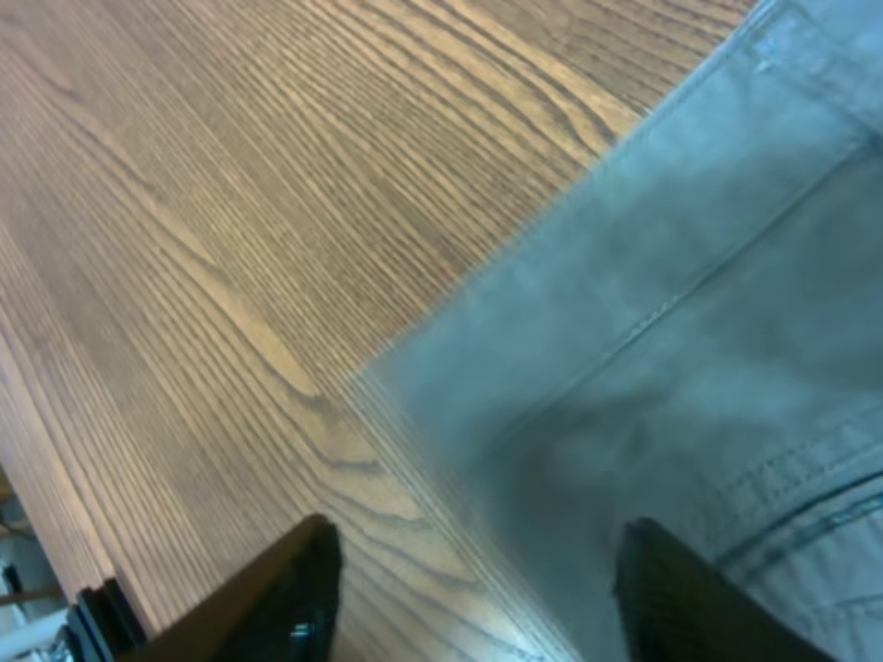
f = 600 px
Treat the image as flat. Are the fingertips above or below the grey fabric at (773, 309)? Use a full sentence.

In the image, the fingertips are below the grey fabric at (773, 309).

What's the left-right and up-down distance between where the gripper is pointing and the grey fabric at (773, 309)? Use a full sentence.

Move 8.3 cm to the right and 0.6 cm up to align with the grey fabric at (773, 309).

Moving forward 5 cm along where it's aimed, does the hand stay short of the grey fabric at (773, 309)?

Yes.

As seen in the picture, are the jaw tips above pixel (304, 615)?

Yes.

